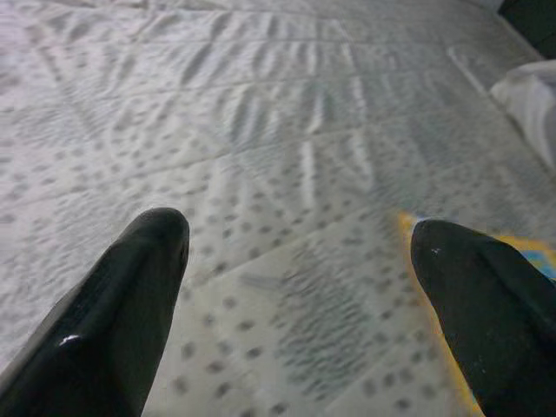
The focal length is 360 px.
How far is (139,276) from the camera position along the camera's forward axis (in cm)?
6.8

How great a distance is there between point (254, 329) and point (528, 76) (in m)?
0.63

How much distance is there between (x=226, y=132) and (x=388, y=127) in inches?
8.55

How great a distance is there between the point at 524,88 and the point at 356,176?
43.0cm

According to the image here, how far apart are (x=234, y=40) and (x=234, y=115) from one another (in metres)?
0.18

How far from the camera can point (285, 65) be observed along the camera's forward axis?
0.47 meters

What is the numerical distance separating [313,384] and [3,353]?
162 mm

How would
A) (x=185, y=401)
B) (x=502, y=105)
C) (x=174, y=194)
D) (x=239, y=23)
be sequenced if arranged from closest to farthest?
(x=185, y=401) < (x=174, y=194) < (x=239, y=23) < (x=502, y=105)

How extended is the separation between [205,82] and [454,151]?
1.062 feet

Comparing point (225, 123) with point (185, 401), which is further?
point (225, 123)

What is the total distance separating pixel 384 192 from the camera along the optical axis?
1.143 feet

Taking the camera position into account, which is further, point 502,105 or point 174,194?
point 502,105

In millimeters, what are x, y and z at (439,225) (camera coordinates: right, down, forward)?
(42, 5, 94)

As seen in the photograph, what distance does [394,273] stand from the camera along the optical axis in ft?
0.92

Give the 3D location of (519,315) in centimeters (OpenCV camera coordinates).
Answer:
(4.1, 1.9, 6.1)

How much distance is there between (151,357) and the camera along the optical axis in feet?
0.25

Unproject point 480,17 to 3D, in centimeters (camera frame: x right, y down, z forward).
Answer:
(60.7, -58.4, 107.0)

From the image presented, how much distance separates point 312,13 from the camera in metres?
0.65

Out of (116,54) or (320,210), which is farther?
(116,54)

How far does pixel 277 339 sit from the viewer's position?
217 millimetres

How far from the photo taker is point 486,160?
1.546 feet

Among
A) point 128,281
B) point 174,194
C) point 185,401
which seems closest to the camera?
point 128,281

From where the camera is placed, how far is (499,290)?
66 millimetres
